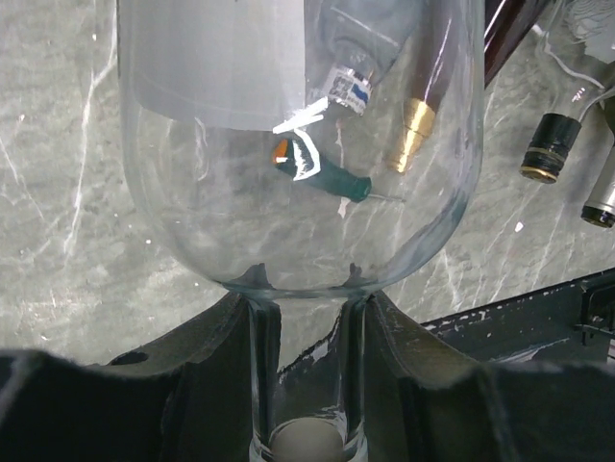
The z-distance from the camera to the surface at (122,166) is 26.8 cm.
Comparing the surface at (339,388) with the surface at (447,330), the nearer to the camera is the surface at (339,388).
In this image, the depth of the surface at (507,22) is roughly 27.2 cm.
